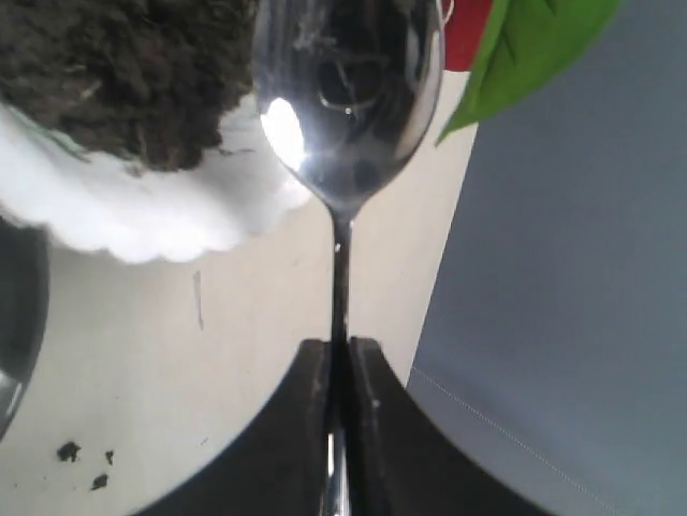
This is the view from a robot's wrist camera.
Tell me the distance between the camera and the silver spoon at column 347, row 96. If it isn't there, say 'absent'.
Depth: 10.0 cm.
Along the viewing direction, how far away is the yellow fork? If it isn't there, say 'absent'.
absent
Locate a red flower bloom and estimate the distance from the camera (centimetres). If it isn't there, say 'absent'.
column 469, row 30, 32.9 cm
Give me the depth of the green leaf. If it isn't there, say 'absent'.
That's 17.9 cm.
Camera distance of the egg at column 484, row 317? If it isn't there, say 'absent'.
absent
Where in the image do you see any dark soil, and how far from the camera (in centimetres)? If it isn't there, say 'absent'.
column 117, row 60, 13.8 cm
